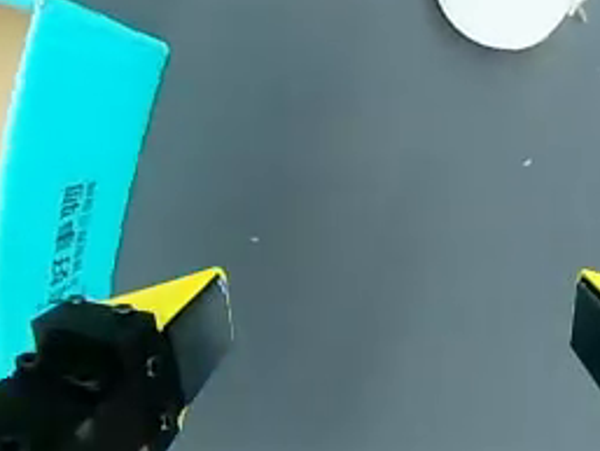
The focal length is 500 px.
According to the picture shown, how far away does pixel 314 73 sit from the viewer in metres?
0.294

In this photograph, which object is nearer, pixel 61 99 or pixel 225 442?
pixel 61 99

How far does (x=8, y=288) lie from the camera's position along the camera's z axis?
0.206 metres

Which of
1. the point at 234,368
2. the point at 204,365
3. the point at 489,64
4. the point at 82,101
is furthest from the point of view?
the point at 234,368

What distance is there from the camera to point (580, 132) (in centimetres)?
28.2

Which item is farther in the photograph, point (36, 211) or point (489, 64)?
point (489, 64)

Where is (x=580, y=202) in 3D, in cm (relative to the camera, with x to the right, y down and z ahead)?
(18.5, -0.9, 29.3)

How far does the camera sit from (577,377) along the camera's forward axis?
32.4cm

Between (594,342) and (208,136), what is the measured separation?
264 millimetres

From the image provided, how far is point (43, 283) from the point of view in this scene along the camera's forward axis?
23.9 cm

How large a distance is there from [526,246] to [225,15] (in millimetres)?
249

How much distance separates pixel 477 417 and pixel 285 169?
0.230 meters

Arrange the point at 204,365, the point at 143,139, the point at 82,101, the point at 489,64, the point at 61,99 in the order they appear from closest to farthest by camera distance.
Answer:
the point at 204,365 < the point at 61,99 < the point at 82,101 < the point at 489,64 < the point at 143,139

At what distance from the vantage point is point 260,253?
1.066 feet

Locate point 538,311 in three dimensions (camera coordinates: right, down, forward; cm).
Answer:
(16.0, 6.7, 31.4)

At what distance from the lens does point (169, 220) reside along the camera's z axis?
32.8 cm

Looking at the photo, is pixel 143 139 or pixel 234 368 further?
pixel 234 368

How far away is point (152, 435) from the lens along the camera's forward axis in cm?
8.1

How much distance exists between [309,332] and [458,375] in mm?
109

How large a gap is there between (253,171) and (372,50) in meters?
0.107

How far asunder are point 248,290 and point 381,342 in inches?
3.74

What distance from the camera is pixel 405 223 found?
0.309m

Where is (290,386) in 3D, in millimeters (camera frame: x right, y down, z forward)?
(-11, 117, 347)
